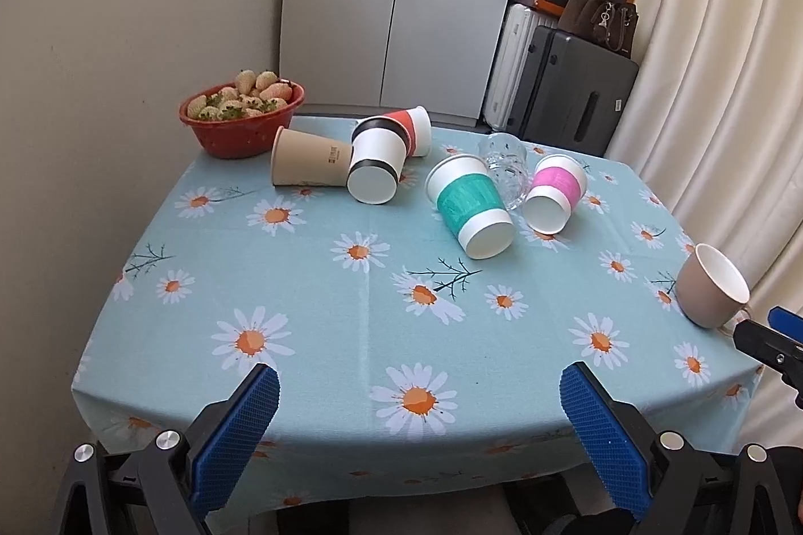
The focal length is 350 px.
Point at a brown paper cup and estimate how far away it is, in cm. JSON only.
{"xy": [307, 160], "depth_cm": 35.9}
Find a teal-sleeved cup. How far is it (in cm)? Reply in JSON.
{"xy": [463, 193], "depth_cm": 33.7}
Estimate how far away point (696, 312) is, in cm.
32.7
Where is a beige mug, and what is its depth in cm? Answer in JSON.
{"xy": [712, 290], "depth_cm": 29.9}
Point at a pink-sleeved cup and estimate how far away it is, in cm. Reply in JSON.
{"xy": [561, 180], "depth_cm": 39.0}
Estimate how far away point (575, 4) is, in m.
0.958
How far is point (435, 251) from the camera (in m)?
0.355
